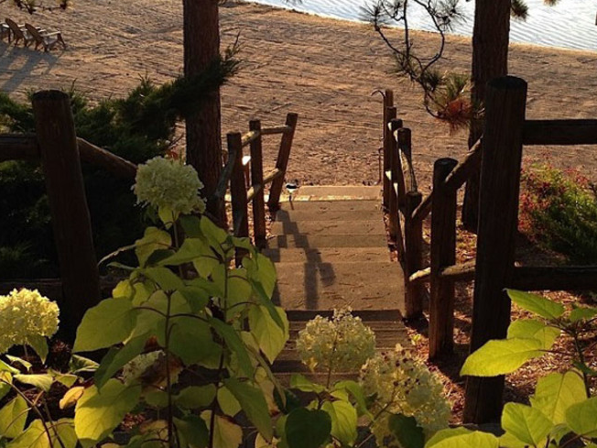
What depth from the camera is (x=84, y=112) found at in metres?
4.69

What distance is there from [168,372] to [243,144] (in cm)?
505

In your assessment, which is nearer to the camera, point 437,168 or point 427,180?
point 437,168

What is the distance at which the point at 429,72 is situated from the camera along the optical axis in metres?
6.34

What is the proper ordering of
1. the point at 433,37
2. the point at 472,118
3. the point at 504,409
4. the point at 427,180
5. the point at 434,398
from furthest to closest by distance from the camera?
the point at 433,37, the point at 427,180, the point at 472,118, the point at 434,398, the point at 504,409

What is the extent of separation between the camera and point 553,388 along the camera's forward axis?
83cm

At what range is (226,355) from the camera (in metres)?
0.93

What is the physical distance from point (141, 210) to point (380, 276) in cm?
216

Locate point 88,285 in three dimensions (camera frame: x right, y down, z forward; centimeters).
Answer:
(-70, 21, 267)

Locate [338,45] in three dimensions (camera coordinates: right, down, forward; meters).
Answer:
(0.96, -4.31, 18.96)

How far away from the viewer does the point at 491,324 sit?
8.44 ft

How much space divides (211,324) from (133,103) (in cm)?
445

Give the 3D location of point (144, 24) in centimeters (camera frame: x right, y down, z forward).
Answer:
(-410, -531, 2103)

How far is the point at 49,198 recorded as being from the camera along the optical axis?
8.55 feet

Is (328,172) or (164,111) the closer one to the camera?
(164,111)

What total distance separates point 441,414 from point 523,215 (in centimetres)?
649

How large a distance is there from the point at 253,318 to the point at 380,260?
529cm

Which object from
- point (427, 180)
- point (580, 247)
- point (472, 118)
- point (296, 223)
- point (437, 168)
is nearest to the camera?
point (437, 168)

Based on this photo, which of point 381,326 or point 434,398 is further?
point 381,326

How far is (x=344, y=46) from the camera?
62.0 ft

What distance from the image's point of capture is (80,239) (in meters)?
2.64

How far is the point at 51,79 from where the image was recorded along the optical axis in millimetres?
15359

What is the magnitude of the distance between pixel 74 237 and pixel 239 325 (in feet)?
5.85
